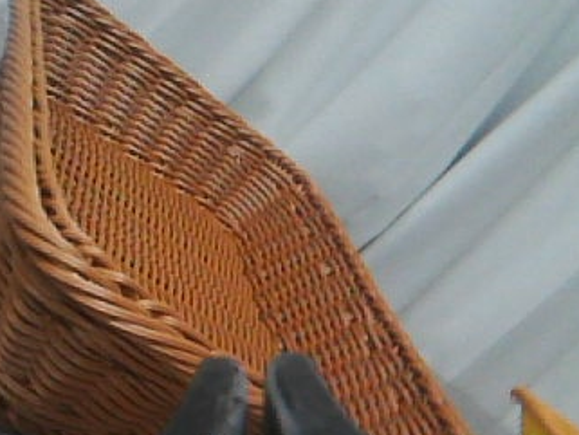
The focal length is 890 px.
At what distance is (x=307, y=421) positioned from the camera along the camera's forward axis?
9.2 centimetres

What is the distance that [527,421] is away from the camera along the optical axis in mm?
625

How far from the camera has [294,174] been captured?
0.567 m

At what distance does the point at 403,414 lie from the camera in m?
0.403

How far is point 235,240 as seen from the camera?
1.807 feet

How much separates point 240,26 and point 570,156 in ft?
0.955

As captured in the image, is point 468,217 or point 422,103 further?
point 468,217

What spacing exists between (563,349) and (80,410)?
628 millimetres

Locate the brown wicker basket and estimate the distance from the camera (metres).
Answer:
[147,300], 0.227 metres

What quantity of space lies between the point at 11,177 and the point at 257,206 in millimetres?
339

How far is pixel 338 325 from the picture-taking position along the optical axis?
46.0cm

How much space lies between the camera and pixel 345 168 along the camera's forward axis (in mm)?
668

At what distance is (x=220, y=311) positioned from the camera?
43.7 cm

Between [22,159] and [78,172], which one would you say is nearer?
[22,159]

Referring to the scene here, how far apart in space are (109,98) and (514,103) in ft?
1.079

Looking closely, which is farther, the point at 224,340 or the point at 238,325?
the point at 238,325

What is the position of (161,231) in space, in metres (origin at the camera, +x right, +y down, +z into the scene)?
(-0.068, 0.008, 0.467)

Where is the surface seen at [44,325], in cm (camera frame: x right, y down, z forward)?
(-6.5, 2.9, 23.5)
